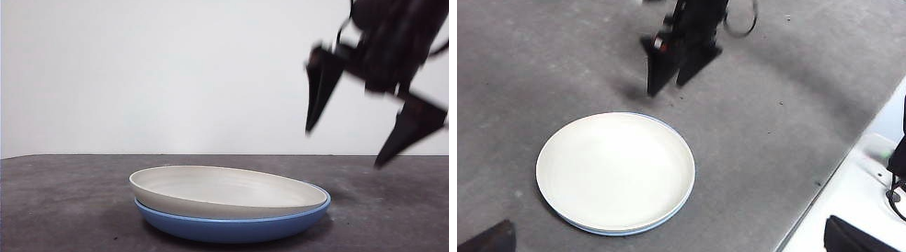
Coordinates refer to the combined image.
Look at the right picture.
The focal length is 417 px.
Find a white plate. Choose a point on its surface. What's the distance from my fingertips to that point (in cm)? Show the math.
Where the fingertips would meet: at (675, 229), depth ~ 12.3 cm
White plate: at (614, 171), depth ~ 57.1 cm
Forward = object depth - fingertip depth = 57.1 - 12.3 = 44.8 cm
Right of the fingertips ~ -7.9 cm
Down from the fingertips ~ 2.8 cm
Distance = sqrt(forward**2 + right**2 + down**2) = sqrt(44.8**2 + (-7.9)**2 + 2.8**2) = 45.6 cm
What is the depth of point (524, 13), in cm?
81.0
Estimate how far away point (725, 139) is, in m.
0.63
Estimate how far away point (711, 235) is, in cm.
51.9
